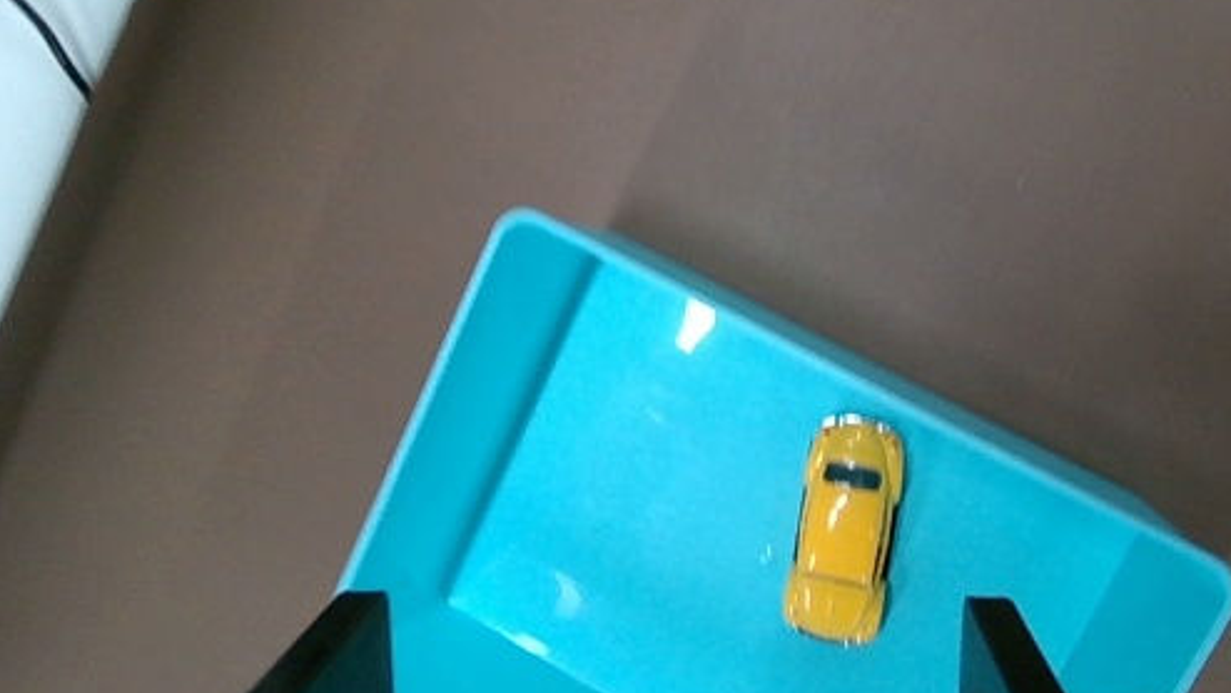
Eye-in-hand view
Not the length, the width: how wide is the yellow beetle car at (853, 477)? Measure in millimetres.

42 mm.

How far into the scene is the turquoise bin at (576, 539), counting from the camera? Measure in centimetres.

50.1 cm.

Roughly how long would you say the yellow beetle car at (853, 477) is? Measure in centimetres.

10.2 cm.

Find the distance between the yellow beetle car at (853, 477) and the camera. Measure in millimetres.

439 mm.

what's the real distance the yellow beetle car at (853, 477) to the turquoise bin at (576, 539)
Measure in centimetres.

15.7 cm.

